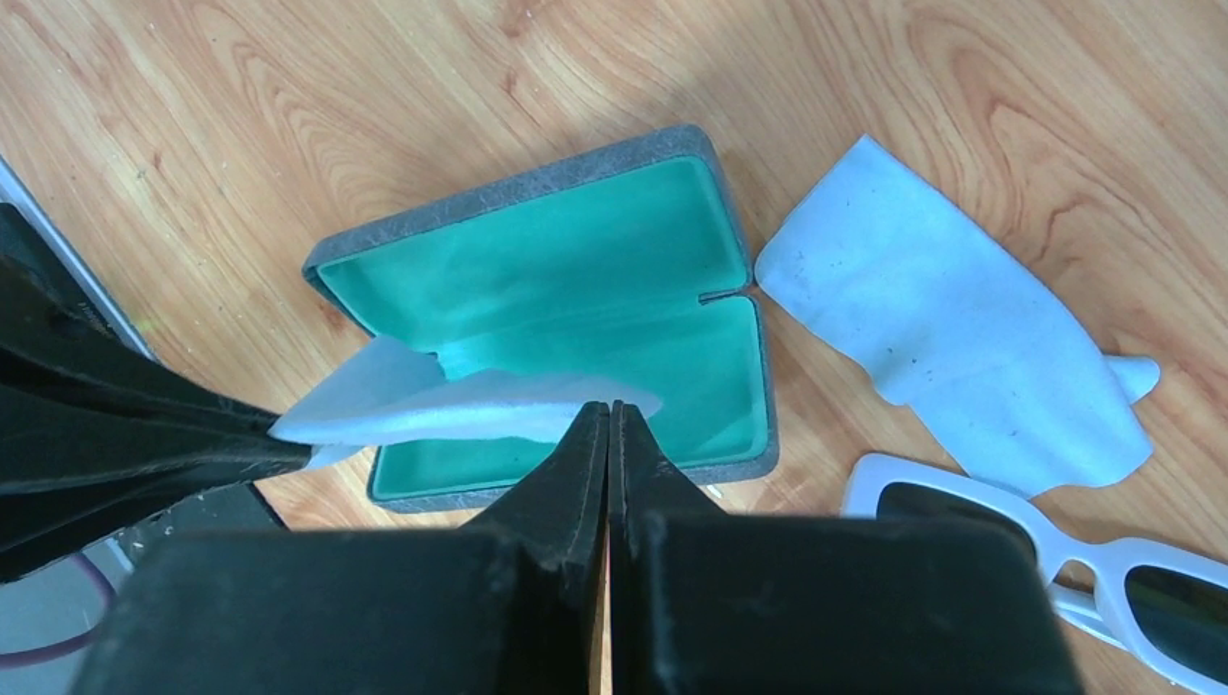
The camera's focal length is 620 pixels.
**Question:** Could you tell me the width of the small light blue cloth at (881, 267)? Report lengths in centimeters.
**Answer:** That'd be about 5.9 centimeters.

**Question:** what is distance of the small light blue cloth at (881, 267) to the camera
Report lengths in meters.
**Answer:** Approximately 0.214 meters.

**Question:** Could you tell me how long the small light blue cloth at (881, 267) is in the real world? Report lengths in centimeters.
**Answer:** I'd put the small light blue cloth at (881, 267) at 13.7 centimeters.

